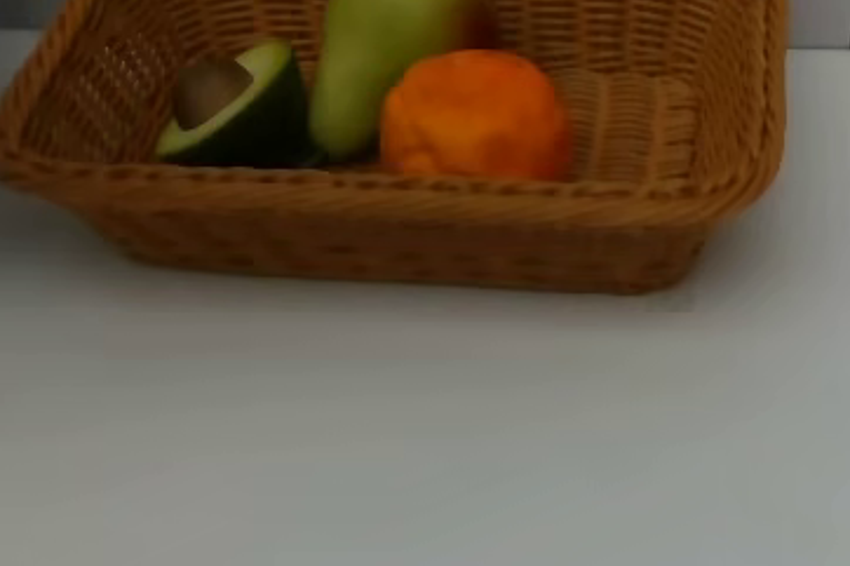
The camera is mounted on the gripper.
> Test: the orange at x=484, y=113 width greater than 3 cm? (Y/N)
Y
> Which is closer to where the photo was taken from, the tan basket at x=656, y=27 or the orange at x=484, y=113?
orange
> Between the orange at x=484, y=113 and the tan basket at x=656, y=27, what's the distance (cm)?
13.6
